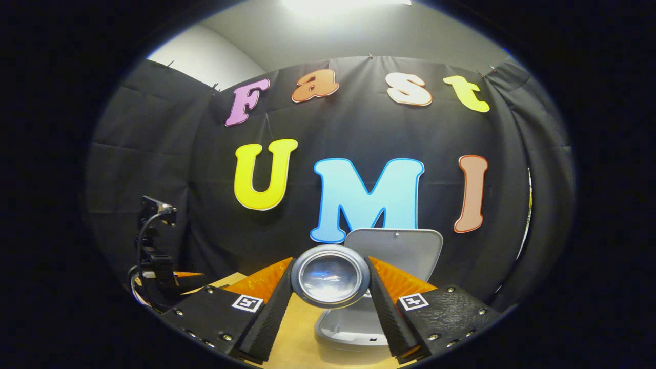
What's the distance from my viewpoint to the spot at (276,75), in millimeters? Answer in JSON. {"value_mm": 634}
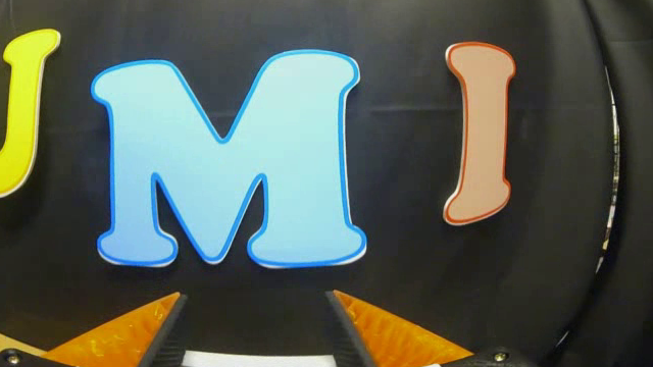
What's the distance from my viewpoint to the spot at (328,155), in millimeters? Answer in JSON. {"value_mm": 383}
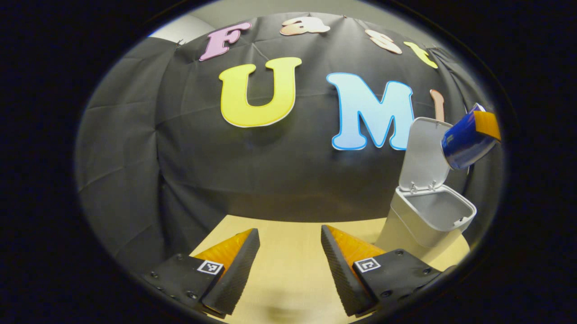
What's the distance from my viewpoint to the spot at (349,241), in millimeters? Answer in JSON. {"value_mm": 101}
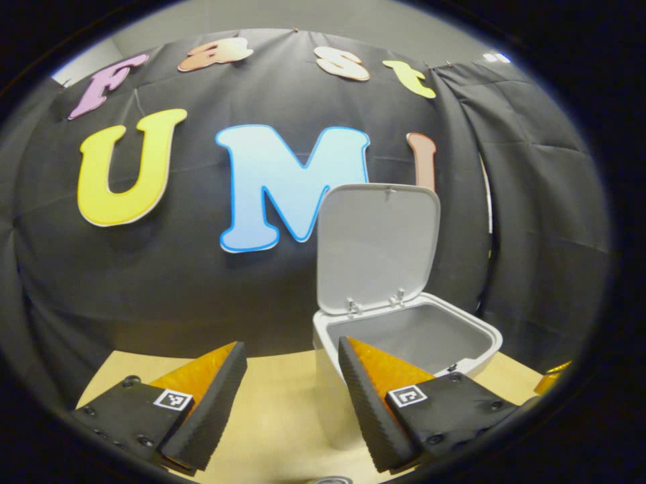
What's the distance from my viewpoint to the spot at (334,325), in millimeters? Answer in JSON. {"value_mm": 297}
